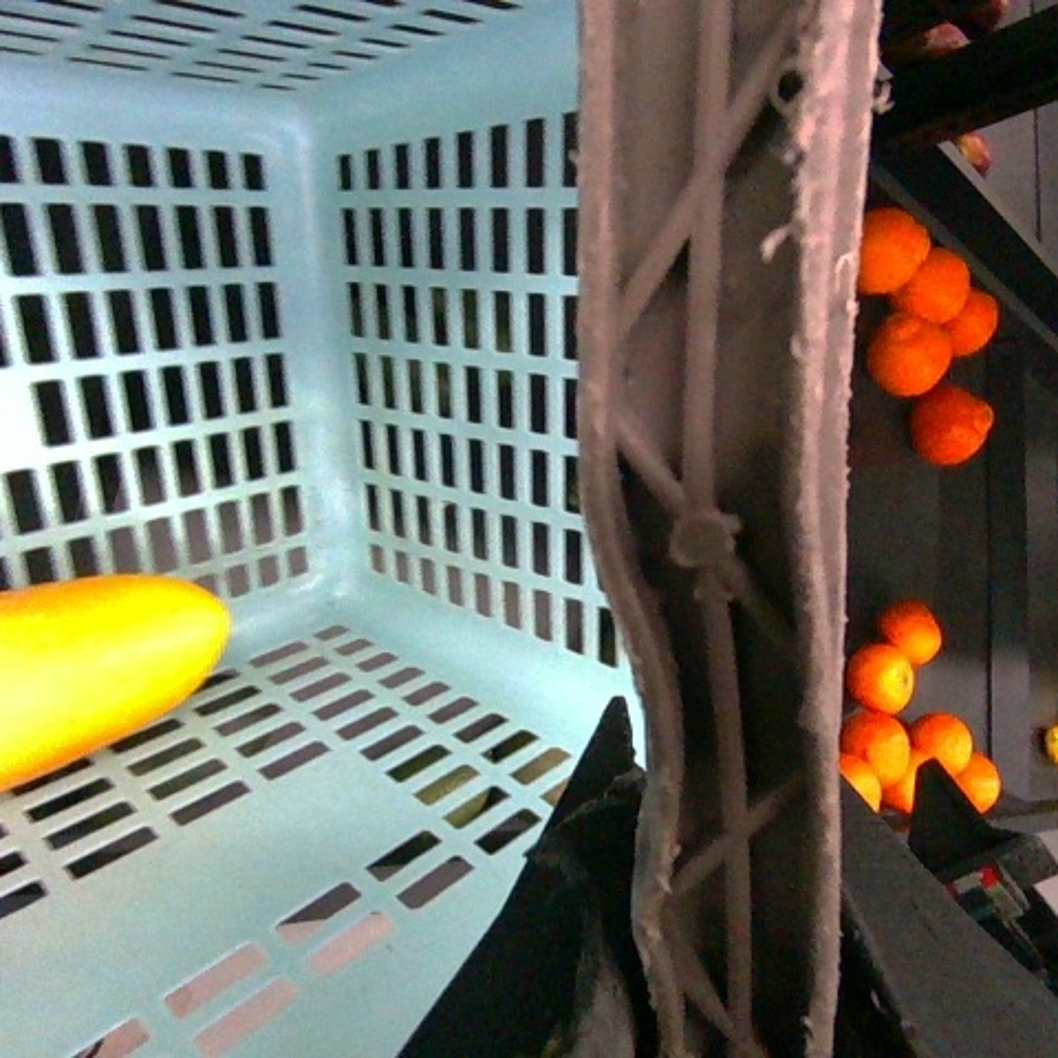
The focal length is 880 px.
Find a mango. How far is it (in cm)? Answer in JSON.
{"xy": [42, 686], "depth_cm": 24.6}
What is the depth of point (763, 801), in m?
0.066
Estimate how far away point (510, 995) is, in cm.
6.2
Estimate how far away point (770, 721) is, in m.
0.067
